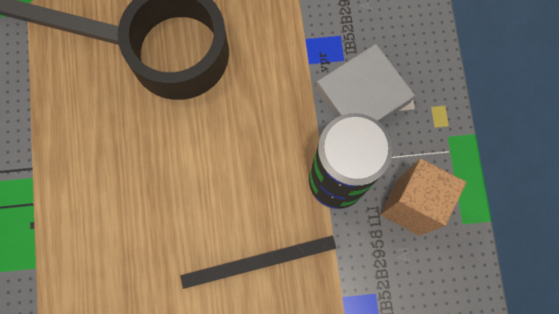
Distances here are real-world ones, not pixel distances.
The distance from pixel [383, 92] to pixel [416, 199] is 12.7cm.
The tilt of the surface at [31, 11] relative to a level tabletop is 0 degrees.
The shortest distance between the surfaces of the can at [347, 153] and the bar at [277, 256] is 2.4cm.
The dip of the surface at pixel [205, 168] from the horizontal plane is 0 degrees.
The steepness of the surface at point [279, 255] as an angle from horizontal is 0 degrees.
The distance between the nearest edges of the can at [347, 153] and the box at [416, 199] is 2.2cm.
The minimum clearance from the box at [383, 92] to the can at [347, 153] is 1.5cm.
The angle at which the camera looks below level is 77 degrees.
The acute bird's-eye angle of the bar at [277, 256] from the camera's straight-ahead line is 74 degrees.
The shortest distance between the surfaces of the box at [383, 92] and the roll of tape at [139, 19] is 8.8cm.
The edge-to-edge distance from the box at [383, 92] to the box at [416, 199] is 5.3cm.
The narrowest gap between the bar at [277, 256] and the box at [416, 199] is 4.8cm.
